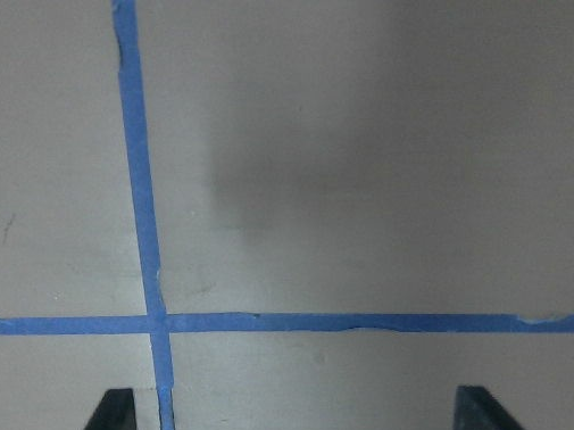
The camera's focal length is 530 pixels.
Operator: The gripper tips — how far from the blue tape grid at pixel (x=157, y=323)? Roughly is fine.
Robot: around 5 in
